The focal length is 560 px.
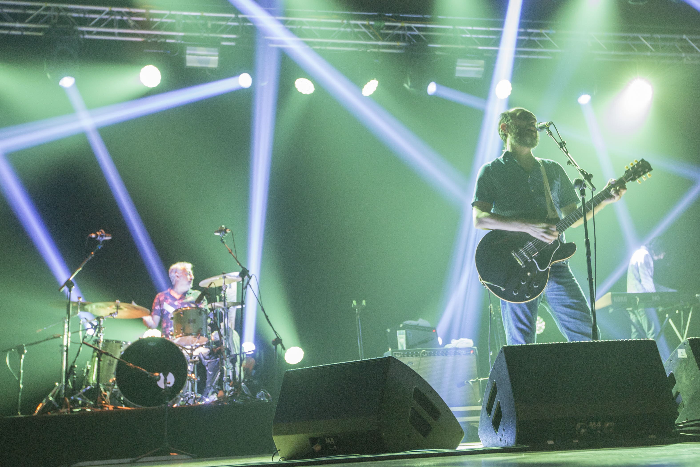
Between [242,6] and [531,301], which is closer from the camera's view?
[531,301]

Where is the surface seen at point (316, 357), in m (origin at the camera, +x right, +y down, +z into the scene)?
(-0.43, 1.58, 7.12)

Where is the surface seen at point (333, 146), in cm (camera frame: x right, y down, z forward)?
(-21, -114, 732)

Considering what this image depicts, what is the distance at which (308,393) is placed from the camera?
7.45 ft

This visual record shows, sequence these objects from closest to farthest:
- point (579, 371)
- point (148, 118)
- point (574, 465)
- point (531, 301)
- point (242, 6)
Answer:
point (574, 465)
point (579, 371)
point (531, 301)
point (242, 6)
point (148, 118)

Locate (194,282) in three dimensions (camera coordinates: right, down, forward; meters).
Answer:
(-1.95, 0.62, 7.01)

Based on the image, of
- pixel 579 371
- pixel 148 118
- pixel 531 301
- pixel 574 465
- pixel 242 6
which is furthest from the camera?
pixel 148 118

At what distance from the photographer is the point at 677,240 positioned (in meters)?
7.28

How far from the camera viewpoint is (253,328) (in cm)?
688

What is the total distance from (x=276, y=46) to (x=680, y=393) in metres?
5.42

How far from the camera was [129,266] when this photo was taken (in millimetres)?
6738

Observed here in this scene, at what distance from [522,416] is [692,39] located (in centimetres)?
655

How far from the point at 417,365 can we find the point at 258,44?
3814 millimetres

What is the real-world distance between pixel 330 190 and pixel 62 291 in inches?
134

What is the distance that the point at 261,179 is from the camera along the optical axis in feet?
23.3

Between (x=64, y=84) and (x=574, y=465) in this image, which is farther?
(x=64, y=84)

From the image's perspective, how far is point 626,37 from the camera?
21.1 ft

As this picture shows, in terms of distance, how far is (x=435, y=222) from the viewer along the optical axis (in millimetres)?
7602

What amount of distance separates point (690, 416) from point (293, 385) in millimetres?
1531

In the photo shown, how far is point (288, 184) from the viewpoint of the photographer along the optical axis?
7.24 metres

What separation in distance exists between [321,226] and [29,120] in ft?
11.9

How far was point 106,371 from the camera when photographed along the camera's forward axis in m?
5.24

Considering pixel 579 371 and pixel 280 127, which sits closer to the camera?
pixel 579 371
